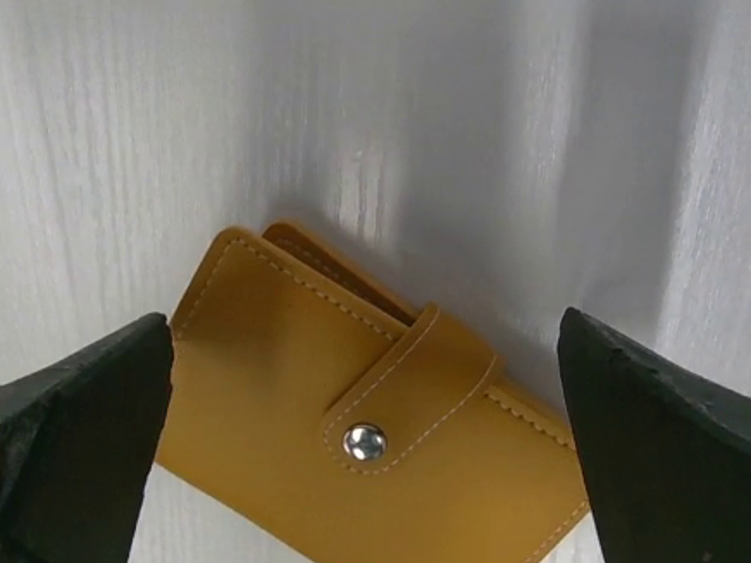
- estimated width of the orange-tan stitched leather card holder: 10.5 centimeters.
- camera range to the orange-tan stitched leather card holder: 15.4 centimeters.
